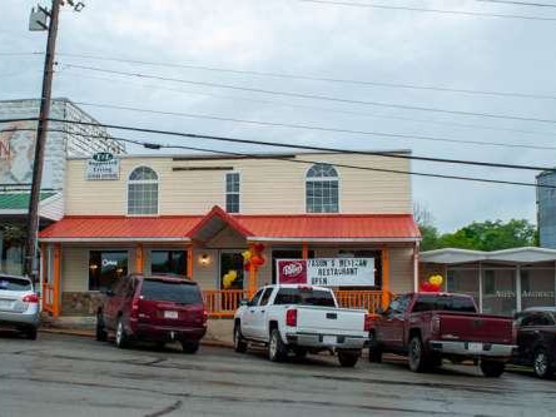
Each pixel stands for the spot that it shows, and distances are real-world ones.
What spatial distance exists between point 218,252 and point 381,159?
6.45 meters

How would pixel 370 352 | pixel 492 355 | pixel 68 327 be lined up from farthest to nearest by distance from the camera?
pixel 68 327
pixel 370 352
pixel 492 355

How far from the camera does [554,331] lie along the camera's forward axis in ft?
57.5

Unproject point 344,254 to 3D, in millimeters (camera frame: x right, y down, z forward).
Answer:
(2273, 1577, 26552)

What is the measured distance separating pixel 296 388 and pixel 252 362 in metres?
4.66

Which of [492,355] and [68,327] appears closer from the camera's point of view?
[492,355]

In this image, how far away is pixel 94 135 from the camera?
29.6 meters

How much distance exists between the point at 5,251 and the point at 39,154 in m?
6.99

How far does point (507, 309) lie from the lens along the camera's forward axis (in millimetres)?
27591

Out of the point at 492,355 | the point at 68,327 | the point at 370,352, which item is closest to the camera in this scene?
the point at 492,355

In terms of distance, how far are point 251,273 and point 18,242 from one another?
9.15 meters

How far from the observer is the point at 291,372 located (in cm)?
1502

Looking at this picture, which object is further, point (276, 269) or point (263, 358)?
point (276, 269)

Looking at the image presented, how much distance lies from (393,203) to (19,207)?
41.1ft

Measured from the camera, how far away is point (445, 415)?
10.5 metres

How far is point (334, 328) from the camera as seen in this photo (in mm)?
16850

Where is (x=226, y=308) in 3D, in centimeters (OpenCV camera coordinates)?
(-171, 330, 2546)

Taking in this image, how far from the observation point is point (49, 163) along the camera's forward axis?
27.7 metres

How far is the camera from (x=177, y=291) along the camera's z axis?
1807 centimetres

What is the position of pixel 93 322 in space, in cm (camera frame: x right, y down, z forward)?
(-608, 376, 2524)

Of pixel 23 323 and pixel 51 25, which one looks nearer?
pixel 23 323

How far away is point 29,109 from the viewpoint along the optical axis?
27.7m

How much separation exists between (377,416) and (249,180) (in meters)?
17.8
